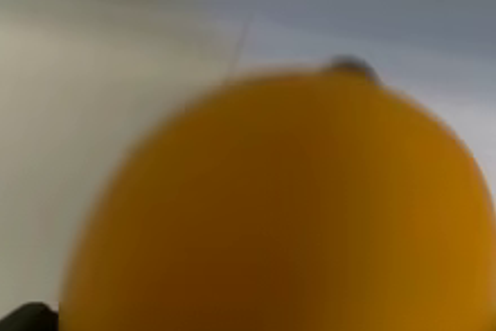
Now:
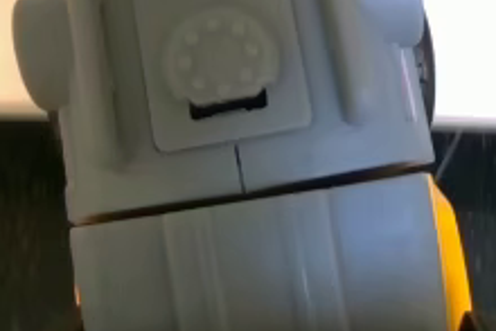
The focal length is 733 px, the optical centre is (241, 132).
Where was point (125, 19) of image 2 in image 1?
moved
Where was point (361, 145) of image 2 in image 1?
out of view
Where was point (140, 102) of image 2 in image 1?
moved
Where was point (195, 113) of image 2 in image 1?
moved
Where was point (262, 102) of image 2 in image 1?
moved
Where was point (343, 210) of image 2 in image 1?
out of view
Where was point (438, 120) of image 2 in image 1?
out of view
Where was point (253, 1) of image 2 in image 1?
moved
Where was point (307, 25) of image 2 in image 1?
out of view
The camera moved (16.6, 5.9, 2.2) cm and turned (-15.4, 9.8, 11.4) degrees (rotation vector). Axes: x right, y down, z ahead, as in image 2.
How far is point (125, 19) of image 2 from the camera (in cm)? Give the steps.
Same point in image 1: it moved, so can't triangulate
Depth: about 8.0 cm
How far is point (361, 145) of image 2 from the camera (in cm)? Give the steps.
Same point in image 1: out of view, so can't triangulate
Depth: about 7.8 cm
